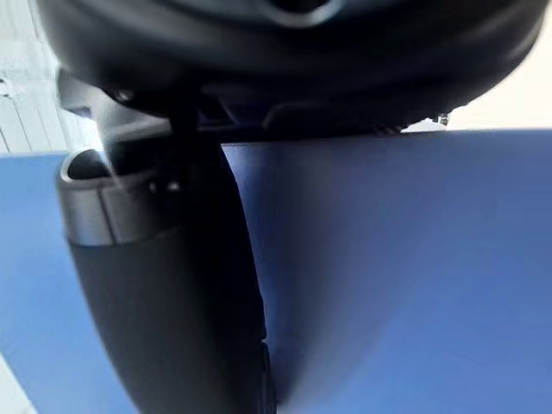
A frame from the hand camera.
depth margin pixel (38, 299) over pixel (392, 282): 3.2 centimetres
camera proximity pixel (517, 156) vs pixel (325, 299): pixel (517, 156)
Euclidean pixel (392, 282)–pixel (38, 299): 17.8 centimetres
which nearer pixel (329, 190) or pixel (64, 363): pixel (329, 190)
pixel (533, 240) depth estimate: 9.4 centimetres
